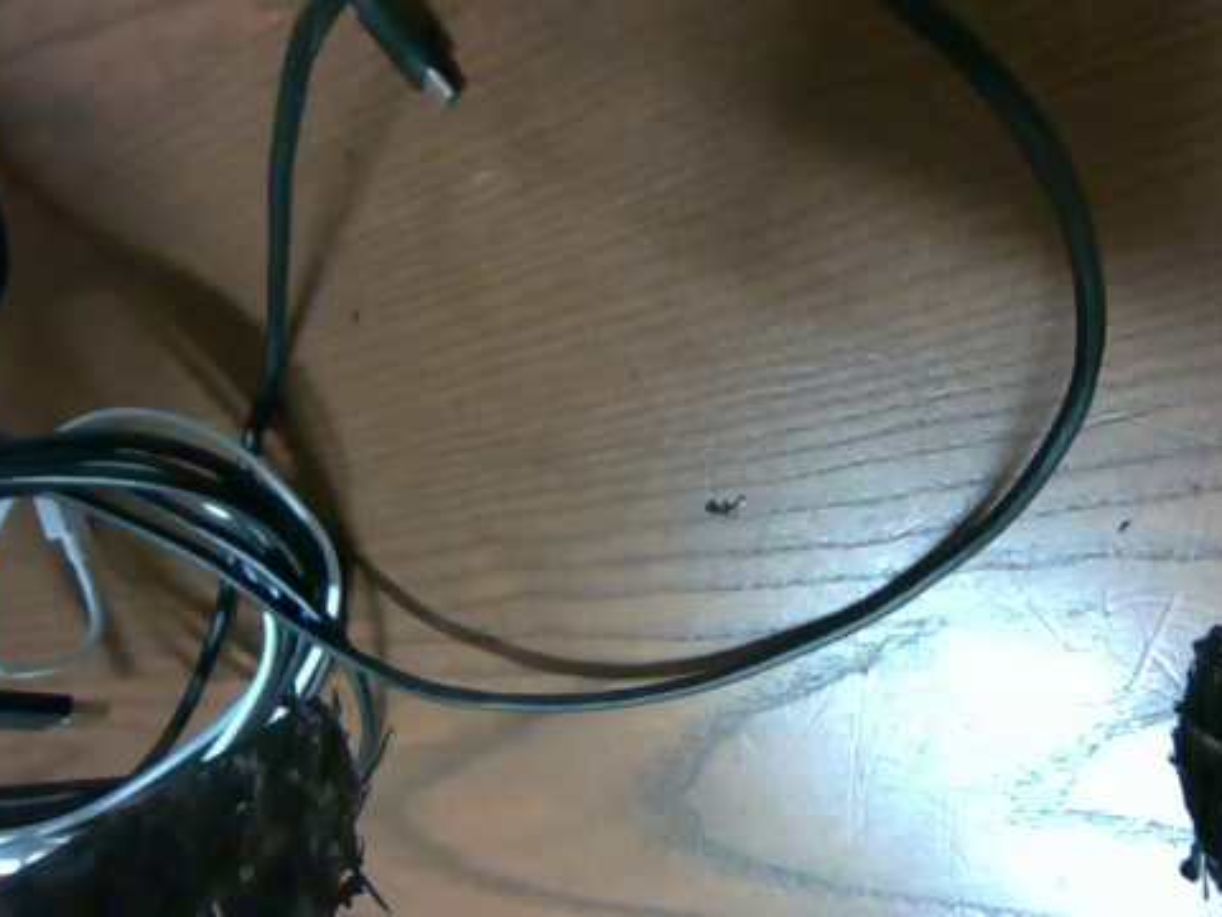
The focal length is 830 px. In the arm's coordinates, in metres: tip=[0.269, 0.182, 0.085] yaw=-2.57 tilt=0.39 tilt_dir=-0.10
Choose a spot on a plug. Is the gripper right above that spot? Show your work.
Plug: pixel (426, 67)
Going straight down, the gripper lands at: (874, 532)
Offset right in the picture ≈ -0.106 m
Offset up in the picture ≈ 0.104 m
Picture right, in the arm's axes = (cos(yaw), sin(yaw)) = (cos(-2.57), sin(-2.57)) = (-0.841, -0.541)
Picture up, in the arm's axes = (-sin(yaw), cos(yaw)) = (0.541, -0.841)
Move = offset right × picture right + offset up × picture up = -0.106 × (-0.841, -0.541) + 0.104 × (0.541, -0.841) = (0.145, -0.030) m
Goal = tip + move = (0.269, 0.182) + (0.145, -0.030) = (0.414, 0.152) m
Length of the move = √(0.145² + (-0.030)²) = 0.148 m
Lined up (within 0.02 m)? 0.148 ≥ 0.02, so no
